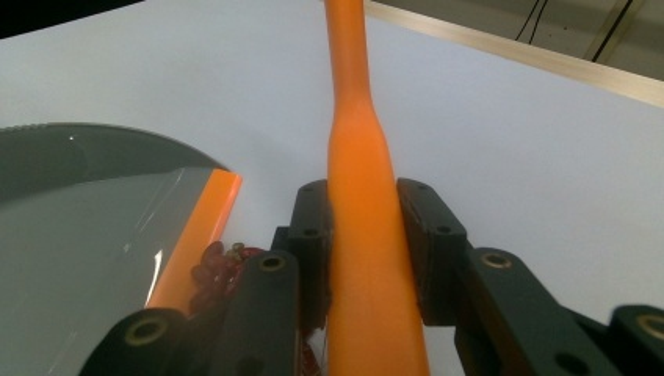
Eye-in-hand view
Operator: Could you estimate how far the dustpan lip located at (x=199, y=235) is from the camera?
Robot: 17.1 cm
Operator: Could you estimate how far the orange handle located at (x=364, y=235) is from the camera?
Robot: 9.0 cm
Operator: Could you estimate how far pixel (x=386, y=337) is from the camera?
Robot: 7.2 cm
